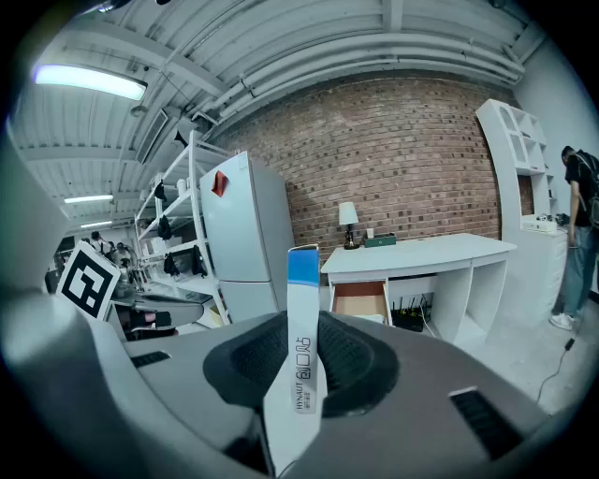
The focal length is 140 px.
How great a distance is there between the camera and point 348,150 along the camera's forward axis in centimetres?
119.4

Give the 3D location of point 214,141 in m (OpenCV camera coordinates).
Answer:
(-1.379, -1.553, 1.755)

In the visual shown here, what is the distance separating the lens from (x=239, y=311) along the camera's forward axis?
1081 millimetres

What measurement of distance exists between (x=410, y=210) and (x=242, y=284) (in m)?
1.56

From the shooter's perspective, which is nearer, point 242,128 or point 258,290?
point 258,290

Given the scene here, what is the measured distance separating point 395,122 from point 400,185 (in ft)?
2.15

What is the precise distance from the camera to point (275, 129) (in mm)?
1398

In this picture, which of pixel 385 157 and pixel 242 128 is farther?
pixel 242 128

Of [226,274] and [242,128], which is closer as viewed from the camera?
[226,274]

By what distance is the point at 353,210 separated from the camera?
3.786ft

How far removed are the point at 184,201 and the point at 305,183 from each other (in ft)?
3.99

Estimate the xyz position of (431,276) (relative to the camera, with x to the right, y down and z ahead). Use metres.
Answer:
(1.140, 0.318, 0.976)

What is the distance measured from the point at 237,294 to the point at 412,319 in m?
1.63

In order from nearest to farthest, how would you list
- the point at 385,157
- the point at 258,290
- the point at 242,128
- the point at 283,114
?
the point at 258,290 → the point at 385,157 → the point at 283,114 → the point at 242,128

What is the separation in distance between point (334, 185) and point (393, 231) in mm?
701

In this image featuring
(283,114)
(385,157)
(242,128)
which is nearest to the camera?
(385,157)

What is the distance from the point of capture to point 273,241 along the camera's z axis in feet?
3.46

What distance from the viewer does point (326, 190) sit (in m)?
1.33

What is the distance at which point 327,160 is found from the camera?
1.28m

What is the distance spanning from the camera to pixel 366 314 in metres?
0.74

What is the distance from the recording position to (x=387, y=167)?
1.10 meters

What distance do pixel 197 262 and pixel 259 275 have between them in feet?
1.92

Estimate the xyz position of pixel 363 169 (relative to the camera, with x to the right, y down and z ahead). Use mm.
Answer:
(566, -657, 1181)
